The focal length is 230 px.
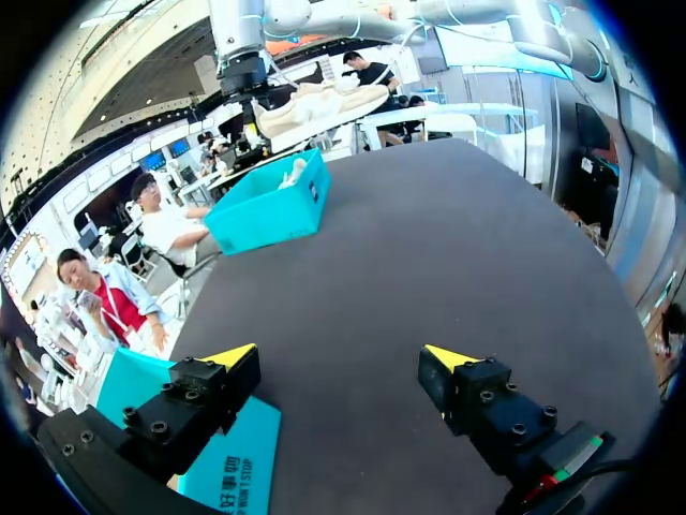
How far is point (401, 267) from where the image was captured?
1.285 feet

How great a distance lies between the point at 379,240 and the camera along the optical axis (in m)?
0.47

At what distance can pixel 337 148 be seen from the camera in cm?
246.9

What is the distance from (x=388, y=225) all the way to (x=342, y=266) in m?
0.15

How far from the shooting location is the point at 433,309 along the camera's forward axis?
12.21 inches

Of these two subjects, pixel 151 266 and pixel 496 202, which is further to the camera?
pixel 151 266

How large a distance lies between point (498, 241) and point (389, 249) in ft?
0.73

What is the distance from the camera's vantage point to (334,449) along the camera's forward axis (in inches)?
7.94

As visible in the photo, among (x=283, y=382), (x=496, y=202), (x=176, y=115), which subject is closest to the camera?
(x=283, y=382)

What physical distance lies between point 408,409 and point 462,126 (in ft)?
6.03

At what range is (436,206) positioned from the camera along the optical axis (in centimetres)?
50.0

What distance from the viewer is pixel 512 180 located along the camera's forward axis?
0.50 meters

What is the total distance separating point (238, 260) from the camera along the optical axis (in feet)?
1.92

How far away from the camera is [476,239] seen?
383mm

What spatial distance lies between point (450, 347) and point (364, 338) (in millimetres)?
122

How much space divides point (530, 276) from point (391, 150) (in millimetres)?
839

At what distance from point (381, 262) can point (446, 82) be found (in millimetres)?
6191

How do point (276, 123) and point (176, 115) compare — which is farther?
point (176, 115)

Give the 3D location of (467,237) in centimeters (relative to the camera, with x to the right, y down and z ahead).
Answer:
(25.0, -5.0, 39.5)

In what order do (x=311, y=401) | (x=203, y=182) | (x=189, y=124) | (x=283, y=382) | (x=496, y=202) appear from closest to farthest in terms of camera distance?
(x=311, y=401) < (x=283, y=382) < (x=496, y=202) < (x=203, y=182) < (x=189, y=124)

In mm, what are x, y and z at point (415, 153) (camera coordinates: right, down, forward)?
(306, -446, 818)

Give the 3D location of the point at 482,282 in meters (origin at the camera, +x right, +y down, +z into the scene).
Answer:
(0.228, 0.032, 0.312)

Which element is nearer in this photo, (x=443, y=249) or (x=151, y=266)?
(x=443, y=249)
